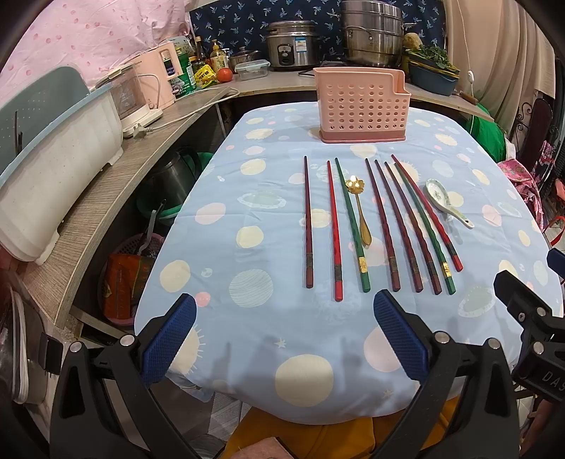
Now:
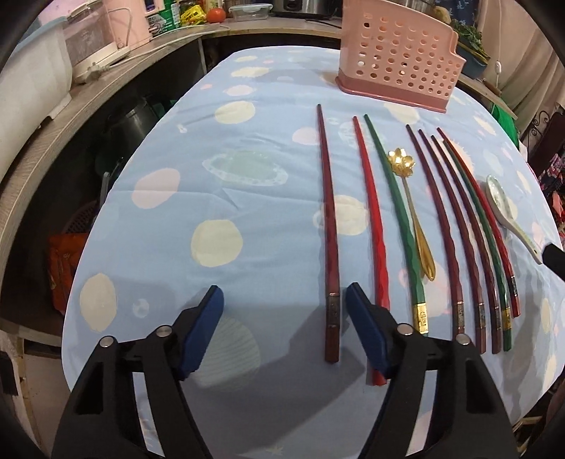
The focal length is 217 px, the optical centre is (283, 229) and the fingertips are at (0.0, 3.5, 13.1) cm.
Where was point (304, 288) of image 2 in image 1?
[294, 253]
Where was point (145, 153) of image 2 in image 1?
[198, 194]
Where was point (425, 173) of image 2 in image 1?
[373, 188]
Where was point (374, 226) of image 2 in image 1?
[333, 222]
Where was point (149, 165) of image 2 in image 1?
[202, 201]
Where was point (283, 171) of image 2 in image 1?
[283, 199]
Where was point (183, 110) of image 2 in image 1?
[218, 166]
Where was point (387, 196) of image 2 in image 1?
[343, 206]
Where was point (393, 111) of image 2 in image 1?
[356, 151]
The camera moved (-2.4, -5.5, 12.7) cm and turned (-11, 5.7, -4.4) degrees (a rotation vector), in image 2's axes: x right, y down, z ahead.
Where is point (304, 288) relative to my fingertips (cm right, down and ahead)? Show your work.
Match in image 1: (294, 253)
Lens distortion: small
Without the rotation = (294, 253) rotated by (11, -5.7, 4.4) degrees = (272, 211)
Parallax in y = 211 - 288 = -77 px
Pixels from centre = 211 - 229 = -18 px
Depth = (focal length * move down - pixels from centre * move ahead) / parallax = (217 * (-5.5) - (-18) * 12.7) / (-77) = (-1193.5 - (-228.6)) / (-77) = -964.9 / (-77) = 12.5 cm
Right of the camera = (x - centre x) * depth / focal length = (304 - 283) * 12.5 / 217 = 1.2 cm
Down from the camera = (y - centre y) * depth / focal length = (288 - 229) * 12.5 / 217 = 3.4 cm
Offset = (right, down, depth) - fingertips = (1.2, 3.4, 12.5) - (0.0, 3.5, 13.1) = (1.2, -0.1, -0.6) cm
Is that point where the fingertips would close? yes
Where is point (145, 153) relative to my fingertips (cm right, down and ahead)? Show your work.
Match in image 1: (198, 194)
Lens distortion: too large to triangulate
Depth by eye ~ 18.5 cm
Right of the camera ~ -14.5 cm
Down from the camera ~ -8.0 cm
Offset = (right, down, depth) - fingertips = (-14.5, -8.0, 18.5) - (0.0, 3.5, 13.1) = (-14.5, -11.5, 5.4) cm
Is that point where the fingertips would close? no
